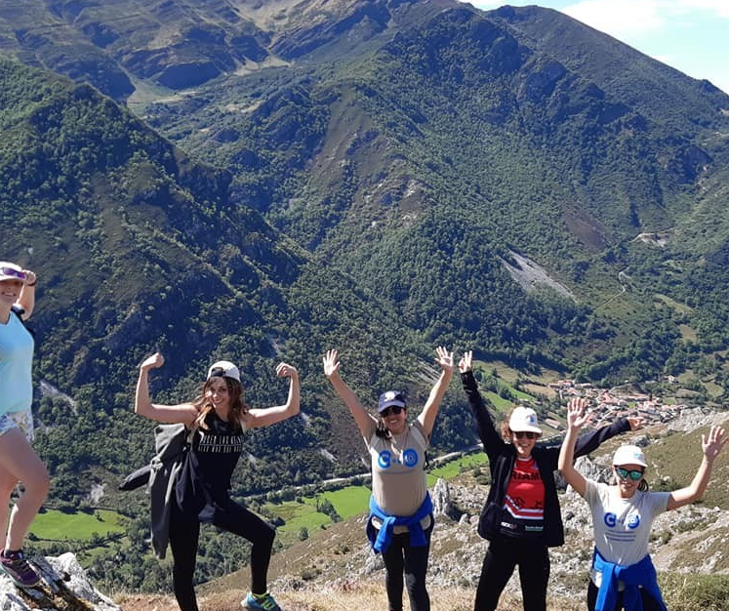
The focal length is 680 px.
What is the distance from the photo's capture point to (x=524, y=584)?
847 centimetres

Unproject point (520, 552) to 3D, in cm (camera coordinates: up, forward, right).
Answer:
(-307, 839, 194)

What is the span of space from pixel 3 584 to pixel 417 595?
509 cm

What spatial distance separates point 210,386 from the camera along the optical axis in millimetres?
8590

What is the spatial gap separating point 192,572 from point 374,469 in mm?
2687

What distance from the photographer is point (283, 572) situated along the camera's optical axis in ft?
183

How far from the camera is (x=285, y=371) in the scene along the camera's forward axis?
9312 mm

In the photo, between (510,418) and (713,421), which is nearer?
(510,418)

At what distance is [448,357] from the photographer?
9.89 meters

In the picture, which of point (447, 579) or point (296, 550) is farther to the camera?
point (296, 550)

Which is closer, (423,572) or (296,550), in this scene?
(423,572)

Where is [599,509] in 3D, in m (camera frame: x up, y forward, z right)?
(-2.49, 8.19, 2.86)

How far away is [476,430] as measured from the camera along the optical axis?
9.27 m

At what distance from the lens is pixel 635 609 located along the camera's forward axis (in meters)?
8.01

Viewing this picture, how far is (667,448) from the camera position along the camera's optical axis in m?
63.3

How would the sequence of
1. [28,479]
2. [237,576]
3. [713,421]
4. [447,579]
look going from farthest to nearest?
[713,421] → [237,576] → [447,579] → [28,479]

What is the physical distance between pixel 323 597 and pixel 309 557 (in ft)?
162

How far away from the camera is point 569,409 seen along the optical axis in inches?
335

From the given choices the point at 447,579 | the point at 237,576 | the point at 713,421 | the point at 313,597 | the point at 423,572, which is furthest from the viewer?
the point at 713,421

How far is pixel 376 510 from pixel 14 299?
5.21 meters

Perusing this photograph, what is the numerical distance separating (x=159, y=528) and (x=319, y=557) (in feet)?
169

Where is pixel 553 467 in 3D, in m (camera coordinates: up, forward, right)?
(-2.02, 8.43, 2.37)

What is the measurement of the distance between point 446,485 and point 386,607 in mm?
46828
